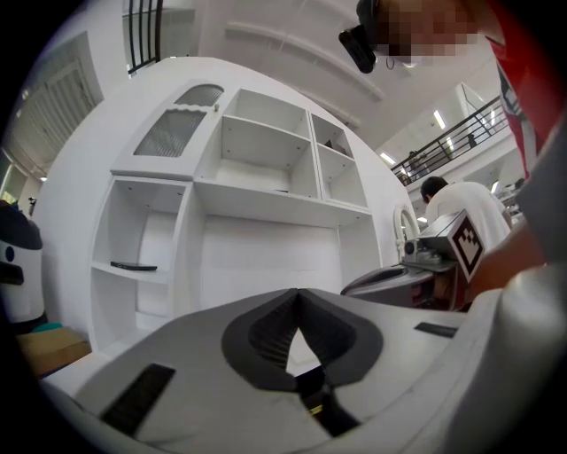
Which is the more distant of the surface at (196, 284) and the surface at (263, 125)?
My answer is the surface at (263, 125).
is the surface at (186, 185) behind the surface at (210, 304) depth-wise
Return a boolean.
false
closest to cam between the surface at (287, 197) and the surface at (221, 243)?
The surface at (287, 197) is closest.
